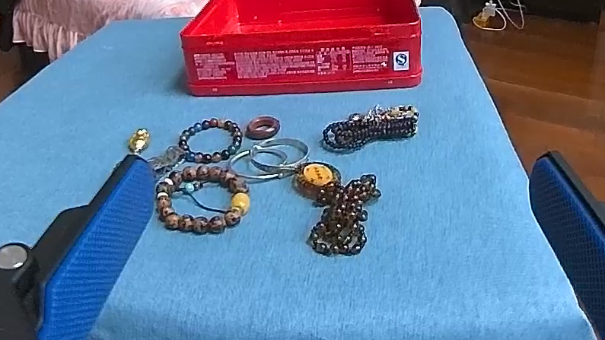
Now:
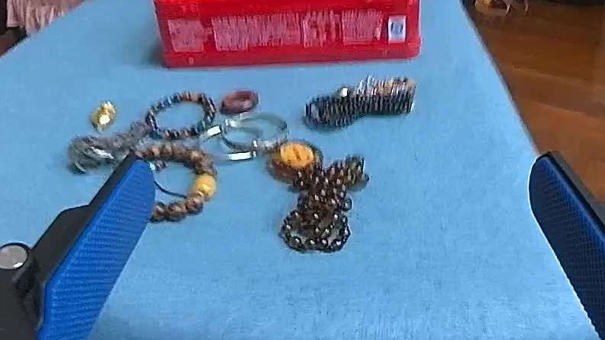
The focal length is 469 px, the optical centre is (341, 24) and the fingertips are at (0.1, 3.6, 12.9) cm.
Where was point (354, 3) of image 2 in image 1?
[362, 38]
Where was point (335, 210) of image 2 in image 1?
[354, 220]
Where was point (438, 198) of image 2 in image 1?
[440, 208]
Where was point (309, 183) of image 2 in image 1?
[330, 199]
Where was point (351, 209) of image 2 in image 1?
[367, 220]
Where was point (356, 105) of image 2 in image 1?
[367, 130]
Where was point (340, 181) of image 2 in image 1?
[357, 196]
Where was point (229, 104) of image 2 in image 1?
[254, 129]
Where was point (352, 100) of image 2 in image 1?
[363, 125]
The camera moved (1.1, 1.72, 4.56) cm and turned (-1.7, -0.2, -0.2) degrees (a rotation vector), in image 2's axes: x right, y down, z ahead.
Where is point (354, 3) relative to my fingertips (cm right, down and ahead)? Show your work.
In image 1: (362, 38)
Lens distortion: small
Corrected for the turn = (362, 38) rotated by (1.7, 0.2, 0.2) degrees = (364, 24)
Parallax in y = 24 − 3 = 21 px
Pixels from centre = 24 − 24 = 0 px
Depth = (focal length × move down − pixels from centre × move ahead) / parallax = (469 × 1.72 − 0 × 4.56) / 21 = (806.68 − 0) / 21 = 806.68 / 21 = 38.4 cm
Right of the camera = (x − centre x) × depth / focal length = (354 − 341) × 38.4 / 469 = 1.1 cm
Down from the camera = (y − centre y) × depth / focal length = (3 − 24) × 38.4 / 469 = -1.7 cm
Offset = (right, down, depth) − fingertips = (1.1, -1.7, 38.4) − (0.1, 3.6, 12.9) = (1.0, -5.3, 25.5) cm
Between the fingers? no
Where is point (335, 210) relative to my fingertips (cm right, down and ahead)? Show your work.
In image 1: (354, 220)
Lens distortion: significant, but it mostly cancels in the depth
Corrected for the turn = (354, 220) rotated by (1.7, 0.2, 0.2) degrees = (355, 204)
Parallax in x = 355 − 335 = 20 px
Pixels from centre = 355 − 341 = 14 px
Depth = (focal length × move right − pixels from centre × move ahead) / parallax = (469 × 1.1 − 14 × 4.56) / 20 = (515.9 − 63.84) / 20 = 452.06 / 20 = 22.6 cm
Right of the camera ≈ -0.3 cm
Down from the camera ≈ 9.5 cm
Offset = (right, down, depth) − fingertips = (-0.3, 9.5, 22.6) − (0.1, 3.6, 12.9) = (-0.4, 5.9, 9.7) cm
Between the fingers? no
